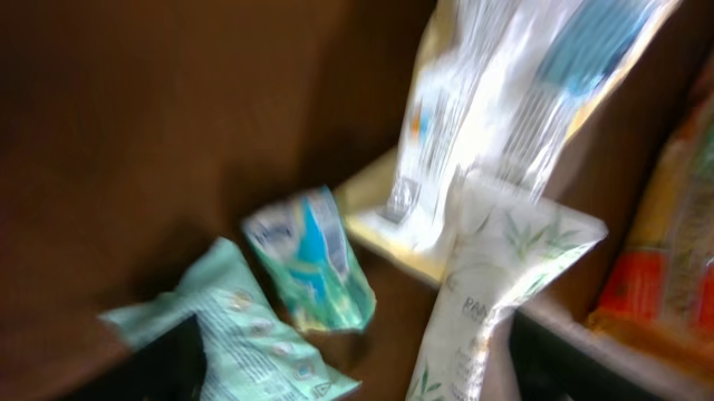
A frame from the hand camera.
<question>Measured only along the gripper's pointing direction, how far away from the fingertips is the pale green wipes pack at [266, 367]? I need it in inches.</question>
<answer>about 2.6 in</answer>
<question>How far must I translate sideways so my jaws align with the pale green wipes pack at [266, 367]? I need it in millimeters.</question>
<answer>left: 50 mm</answer>
